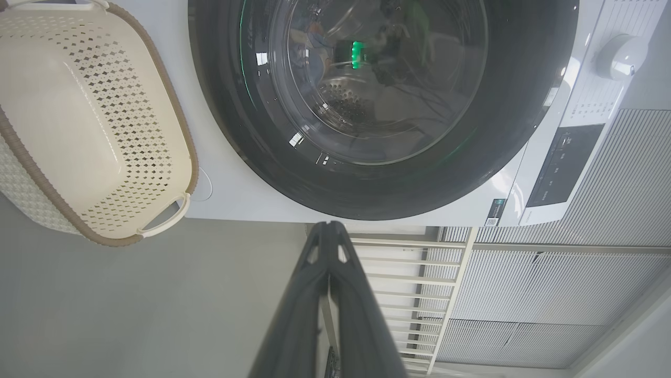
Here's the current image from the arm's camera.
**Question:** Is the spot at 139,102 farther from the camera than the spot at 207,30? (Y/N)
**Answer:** Y

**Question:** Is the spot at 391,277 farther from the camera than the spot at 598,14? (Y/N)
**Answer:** Y

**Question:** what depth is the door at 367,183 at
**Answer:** It's about 16.5 in away.

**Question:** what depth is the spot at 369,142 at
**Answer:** About 16.7 in.

